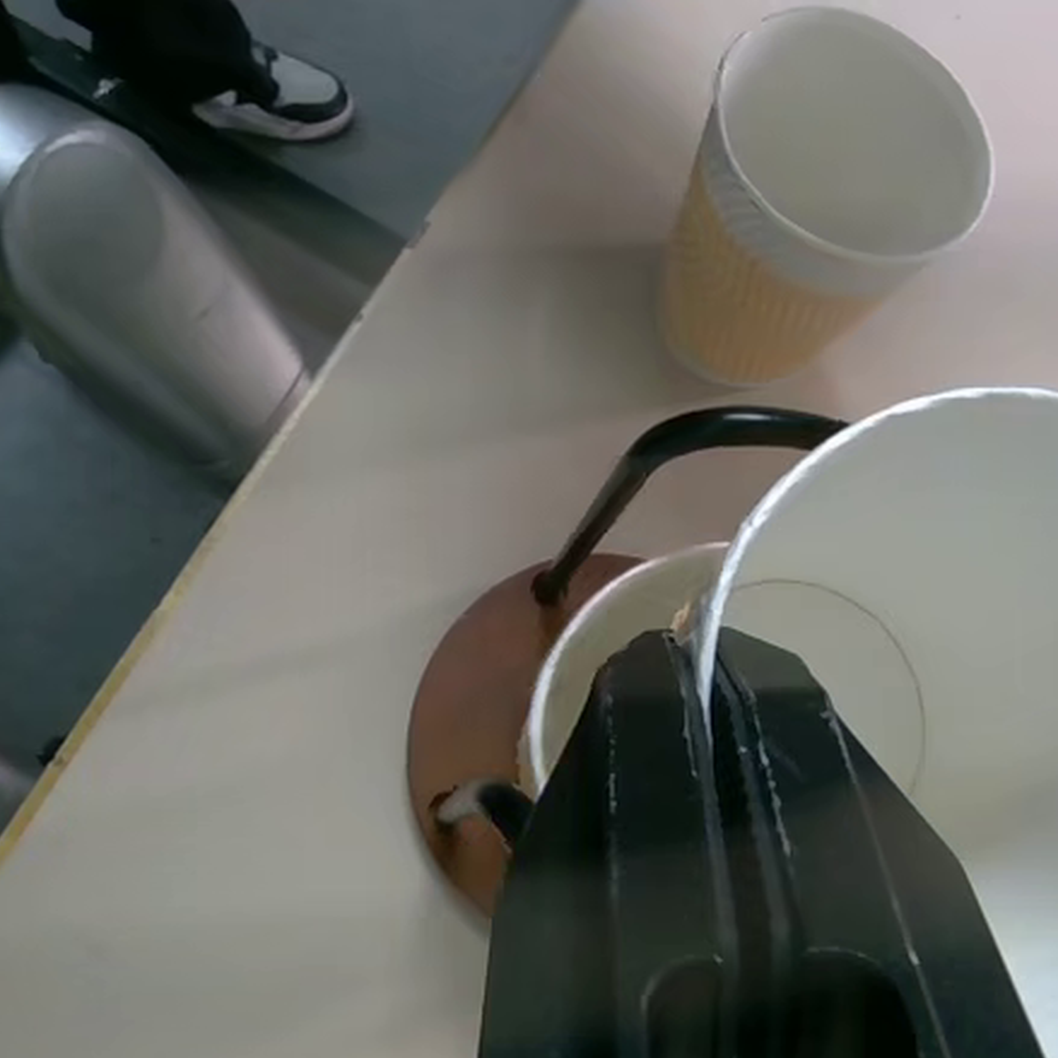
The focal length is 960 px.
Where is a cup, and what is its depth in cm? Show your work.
Pixel: (844, 155)
Edge pixels: (692, 170), (952, 244)
Span in pixels = √((952 − 692)² + (244 − 170)²) = 270 px
Actual span ≈ 6.8 cm
Distance from the camera = focal length × actual span / span in pixels = 960 × 6.8 / 270 = 24.2 cm
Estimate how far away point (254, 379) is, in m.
0.444
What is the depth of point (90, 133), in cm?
34.6
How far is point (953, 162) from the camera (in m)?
0.246
